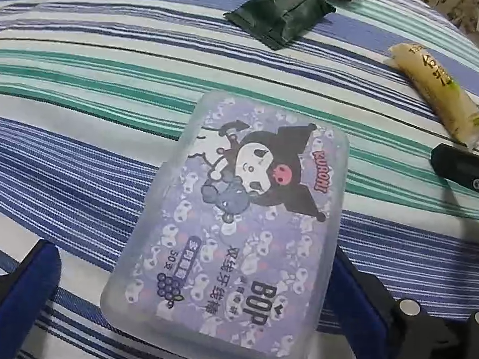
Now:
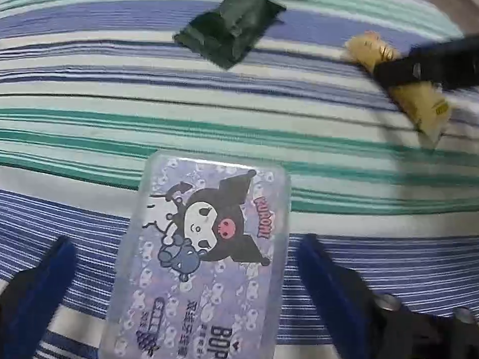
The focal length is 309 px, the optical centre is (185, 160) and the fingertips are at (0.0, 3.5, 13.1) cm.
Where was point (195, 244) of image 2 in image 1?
[246, 184]
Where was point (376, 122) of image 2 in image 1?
[415, 124]
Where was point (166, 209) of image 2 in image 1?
[218, 144]
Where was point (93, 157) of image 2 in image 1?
[130, 104]
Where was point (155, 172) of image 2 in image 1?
[209, 107]
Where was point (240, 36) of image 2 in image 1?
[291, 23]
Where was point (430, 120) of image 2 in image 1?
[467, 130]
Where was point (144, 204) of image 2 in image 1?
[194, 135]
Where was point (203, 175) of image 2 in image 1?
[261, 118]
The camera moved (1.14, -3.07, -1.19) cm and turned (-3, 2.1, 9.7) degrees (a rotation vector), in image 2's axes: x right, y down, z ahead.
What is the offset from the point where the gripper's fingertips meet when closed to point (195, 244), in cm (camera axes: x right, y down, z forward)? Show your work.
Match in image 1: (246, 184)
Lens distortion: small
With the camera's turn undone = (246, 184) rotated by (3, -2.1, -9.7) degrees = (236, 158)
Disparity in y = 158 - 244 = -86 px
Pixels from centre = 158 - 160 = -2 px
Depth = (focal length * move down - pixels from centre * move ahead) / disparity = (309 * (-3.07) - (-2) * (-1.19)) / (-86) = (-948.63 - 2.38) / (-86) = -951.01 / (-86) = 11.1 cm
Right of the camera = (x - centre x) * depth / focal length = (195 - 185) * 11.1 / 309 = 0.4 cm
Down from the camera = (y - centre y) * depth / focal length = (244 - 160) * 11.1 / 309 = 3.0 cm
From the fingertips = (right, down, depth) - fingertips = (0.4, 3.0, 11.1) - (0.0, 3.5, 13.1) = (0.4, -0.5, -2.0) cm
Between the fingers? yes
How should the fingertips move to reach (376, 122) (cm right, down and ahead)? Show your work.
Match in image 1: (415, 124)
Lens distortion: too large to triangulate
Depth ~ 17.1 cm
Right of the camera ~ 12.3 cm
Down from the camera ~ -2.4 cm
From the fingertips = (right, down, depth) - fingertips = (12.3, -2.4, 17.1) - (0.0, 3.5, 13.1) = (12.3, -5.9, 4.0) cm
Between the fingers? no
